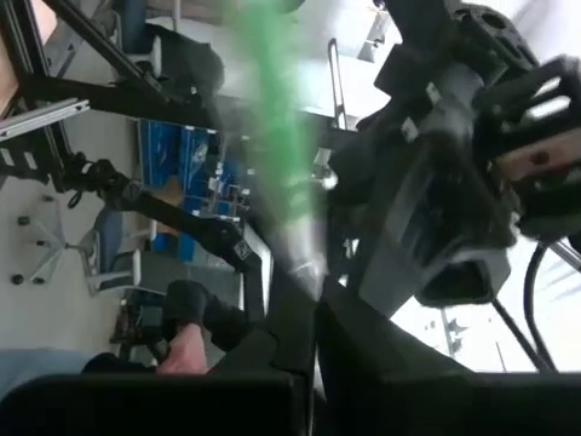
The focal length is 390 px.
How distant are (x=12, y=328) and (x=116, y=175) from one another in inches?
92.76

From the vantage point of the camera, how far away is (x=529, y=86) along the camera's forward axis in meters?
0.136

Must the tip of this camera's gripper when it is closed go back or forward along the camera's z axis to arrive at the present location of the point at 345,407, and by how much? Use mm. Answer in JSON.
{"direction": "back", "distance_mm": 35}

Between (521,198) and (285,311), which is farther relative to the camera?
(521,198)

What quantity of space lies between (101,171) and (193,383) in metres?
0.907

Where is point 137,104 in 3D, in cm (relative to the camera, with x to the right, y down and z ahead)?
(-26.1, -19.3, 66.2)

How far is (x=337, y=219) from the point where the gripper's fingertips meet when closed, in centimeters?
10.6

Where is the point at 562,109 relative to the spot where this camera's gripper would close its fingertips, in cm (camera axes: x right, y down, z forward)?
(8.4, -5.7, 2.4)

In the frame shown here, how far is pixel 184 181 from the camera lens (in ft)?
18.930

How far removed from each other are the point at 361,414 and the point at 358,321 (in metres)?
0.017

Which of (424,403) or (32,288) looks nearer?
(424,403)

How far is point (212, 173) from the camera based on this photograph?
596.4 centimetres

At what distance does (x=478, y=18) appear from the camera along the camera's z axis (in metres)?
0.263

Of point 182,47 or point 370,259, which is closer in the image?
point 370,259

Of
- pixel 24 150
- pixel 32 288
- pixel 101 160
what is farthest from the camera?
pixel 32 288

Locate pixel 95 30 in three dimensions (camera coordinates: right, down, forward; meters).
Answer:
(-0.285, -0.272, 0.562)

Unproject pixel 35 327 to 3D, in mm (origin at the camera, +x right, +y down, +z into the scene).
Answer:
(-1910, 821, 2859)

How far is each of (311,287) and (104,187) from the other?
84.4 cm

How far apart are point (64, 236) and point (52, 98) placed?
8.703ft

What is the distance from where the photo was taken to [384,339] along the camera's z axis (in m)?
0.069

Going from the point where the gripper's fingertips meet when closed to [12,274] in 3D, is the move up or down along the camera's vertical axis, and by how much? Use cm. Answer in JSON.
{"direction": "down", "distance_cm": 33.8}

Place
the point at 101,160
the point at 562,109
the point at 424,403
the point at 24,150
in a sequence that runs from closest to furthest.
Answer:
the point at 424,403
the point at 562,109
the point at 24,150
the point at 101,160

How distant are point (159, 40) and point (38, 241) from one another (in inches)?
64.03

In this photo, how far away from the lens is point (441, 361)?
2.45 inches

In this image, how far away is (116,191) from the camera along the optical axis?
832 millimetres

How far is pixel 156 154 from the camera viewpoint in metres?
5.329

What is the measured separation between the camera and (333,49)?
471.2cm
